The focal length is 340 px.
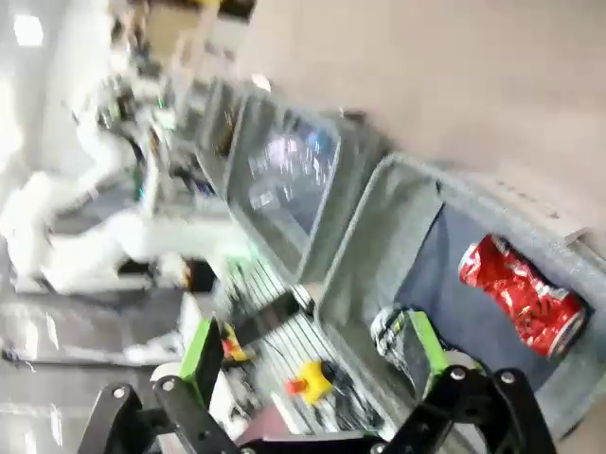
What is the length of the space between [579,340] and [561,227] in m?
0.105

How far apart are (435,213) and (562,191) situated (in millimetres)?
144

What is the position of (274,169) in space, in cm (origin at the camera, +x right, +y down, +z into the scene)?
(-5.4, -11.6, 61.6)

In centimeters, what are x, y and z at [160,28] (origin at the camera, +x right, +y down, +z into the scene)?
(-98.0, -140.3, 192.0)

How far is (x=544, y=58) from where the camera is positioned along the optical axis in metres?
0.254

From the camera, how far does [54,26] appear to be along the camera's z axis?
3.013 metres

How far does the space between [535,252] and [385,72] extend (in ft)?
1.055

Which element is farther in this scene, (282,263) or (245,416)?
(245,416)

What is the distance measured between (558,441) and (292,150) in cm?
56.4

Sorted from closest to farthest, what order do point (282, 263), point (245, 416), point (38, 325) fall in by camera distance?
1. point (282, 263)
2. point (245, 416)
3. point (38, 325)

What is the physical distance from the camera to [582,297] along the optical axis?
0.720 ft

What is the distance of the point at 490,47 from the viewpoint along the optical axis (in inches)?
12.12

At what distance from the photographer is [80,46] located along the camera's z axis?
3.434m

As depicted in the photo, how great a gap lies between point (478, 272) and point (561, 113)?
17.6 cm

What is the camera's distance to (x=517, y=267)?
25.4 centimetres

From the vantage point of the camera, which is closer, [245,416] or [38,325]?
[245,416]

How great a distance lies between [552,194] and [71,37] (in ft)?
16.993

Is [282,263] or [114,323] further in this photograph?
[114,323]

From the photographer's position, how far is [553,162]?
0.256 meters

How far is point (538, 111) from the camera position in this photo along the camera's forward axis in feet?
0.877

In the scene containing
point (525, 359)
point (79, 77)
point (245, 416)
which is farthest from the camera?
point (79, 77)

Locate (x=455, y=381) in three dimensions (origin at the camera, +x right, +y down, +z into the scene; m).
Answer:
(0.052, 0.050, 0.102)

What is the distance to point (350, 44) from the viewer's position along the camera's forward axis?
0.509 m
